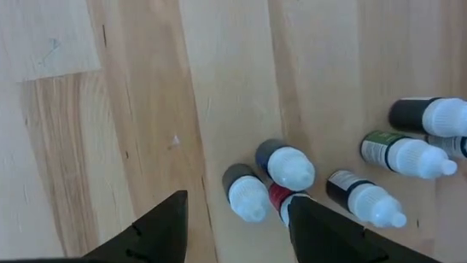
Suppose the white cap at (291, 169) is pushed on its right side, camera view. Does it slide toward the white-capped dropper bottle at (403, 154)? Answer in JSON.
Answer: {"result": "no"}
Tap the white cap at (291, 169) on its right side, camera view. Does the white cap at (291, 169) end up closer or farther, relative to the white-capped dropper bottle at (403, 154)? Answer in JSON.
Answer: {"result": "farther"}
